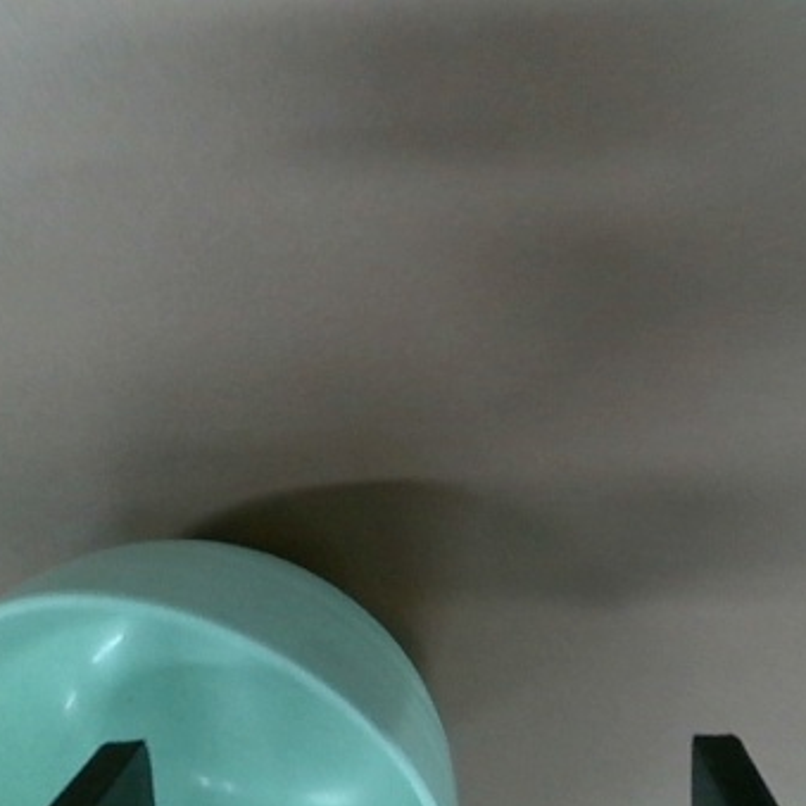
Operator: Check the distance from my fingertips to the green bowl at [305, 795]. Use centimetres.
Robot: Around 11 cm, I'd say.
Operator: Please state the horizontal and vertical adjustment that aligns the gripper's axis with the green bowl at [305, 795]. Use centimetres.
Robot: Move 4 cm to the left and 6 cm down.
